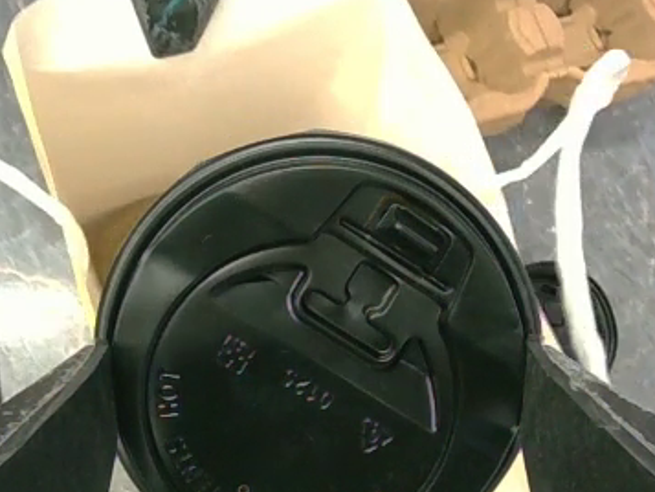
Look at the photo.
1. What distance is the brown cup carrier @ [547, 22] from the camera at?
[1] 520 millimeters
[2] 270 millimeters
1
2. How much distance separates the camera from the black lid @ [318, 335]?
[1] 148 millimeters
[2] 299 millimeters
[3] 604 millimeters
1
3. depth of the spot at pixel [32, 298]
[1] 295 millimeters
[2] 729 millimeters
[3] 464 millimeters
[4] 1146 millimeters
3
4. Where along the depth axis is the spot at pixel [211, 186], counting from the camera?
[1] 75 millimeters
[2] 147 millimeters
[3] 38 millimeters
2
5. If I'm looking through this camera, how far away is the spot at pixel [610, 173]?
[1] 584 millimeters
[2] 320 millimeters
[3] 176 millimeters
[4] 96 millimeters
1
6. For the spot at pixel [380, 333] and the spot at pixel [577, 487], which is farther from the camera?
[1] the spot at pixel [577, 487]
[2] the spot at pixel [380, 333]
2
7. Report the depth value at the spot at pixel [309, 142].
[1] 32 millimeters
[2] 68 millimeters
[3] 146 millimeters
3
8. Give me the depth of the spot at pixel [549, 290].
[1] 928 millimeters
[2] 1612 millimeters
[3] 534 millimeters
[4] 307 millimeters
3
